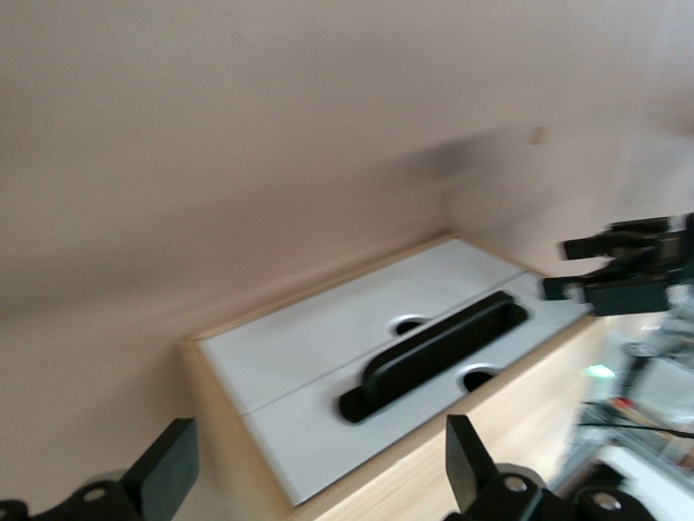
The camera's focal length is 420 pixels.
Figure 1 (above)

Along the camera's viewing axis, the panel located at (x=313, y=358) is 346 mm out.
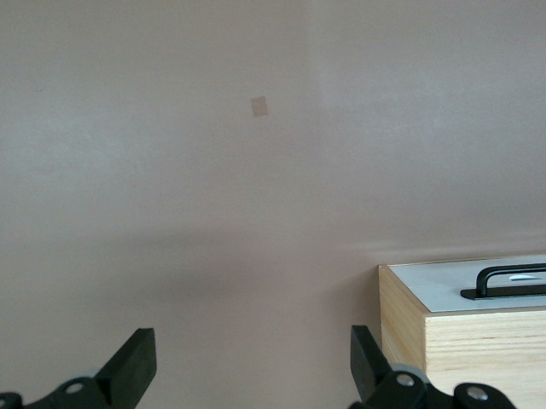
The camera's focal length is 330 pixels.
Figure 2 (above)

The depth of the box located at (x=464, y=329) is 355 mm.
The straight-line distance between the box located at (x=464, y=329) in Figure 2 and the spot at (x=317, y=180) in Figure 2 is 297 mm.
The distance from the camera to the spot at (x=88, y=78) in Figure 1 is 263 mm.
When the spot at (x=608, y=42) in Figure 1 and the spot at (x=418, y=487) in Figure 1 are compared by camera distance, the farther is the spot at (x=608, y=42) in Figure 1.
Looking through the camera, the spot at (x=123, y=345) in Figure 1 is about 347 mm away.
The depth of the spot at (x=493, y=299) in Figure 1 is 357 mm.
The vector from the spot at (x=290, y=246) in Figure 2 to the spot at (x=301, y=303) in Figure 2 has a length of 104 mm.
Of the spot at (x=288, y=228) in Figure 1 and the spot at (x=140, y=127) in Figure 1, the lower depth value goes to the spot at (x=140, y=127) in Figure 1.
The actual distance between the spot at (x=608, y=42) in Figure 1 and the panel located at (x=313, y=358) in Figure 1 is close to 586 mm.
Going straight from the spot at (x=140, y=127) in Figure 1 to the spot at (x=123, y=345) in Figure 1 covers 177 mm.
